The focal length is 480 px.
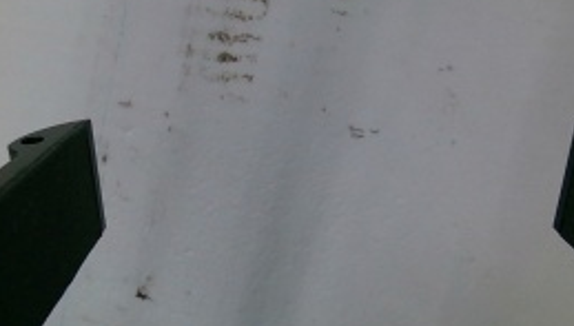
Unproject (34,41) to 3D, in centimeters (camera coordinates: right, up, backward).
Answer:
(-14.0, 6.8, -26.1)

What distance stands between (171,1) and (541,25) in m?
0.202

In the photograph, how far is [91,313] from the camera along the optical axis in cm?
26.6

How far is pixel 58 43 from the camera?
261 millimetres

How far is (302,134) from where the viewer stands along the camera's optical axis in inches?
10.24

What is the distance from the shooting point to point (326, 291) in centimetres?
26.3

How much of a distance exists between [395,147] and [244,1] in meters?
0.114

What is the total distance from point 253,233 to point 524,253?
0.145 metres

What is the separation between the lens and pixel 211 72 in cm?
26.0

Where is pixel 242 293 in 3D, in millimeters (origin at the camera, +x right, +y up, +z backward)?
(-24, -70, -264)

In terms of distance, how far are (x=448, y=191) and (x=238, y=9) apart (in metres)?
0.150

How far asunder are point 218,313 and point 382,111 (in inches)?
5.50

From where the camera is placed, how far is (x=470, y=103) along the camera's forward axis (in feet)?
0.844

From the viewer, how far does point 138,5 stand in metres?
0.259

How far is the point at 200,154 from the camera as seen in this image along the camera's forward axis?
0.858 ft

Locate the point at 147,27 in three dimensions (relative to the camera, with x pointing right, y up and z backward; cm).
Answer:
(-7.7, 7.4, -25.9)

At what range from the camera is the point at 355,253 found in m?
0.262

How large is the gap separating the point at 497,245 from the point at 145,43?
21.9cm
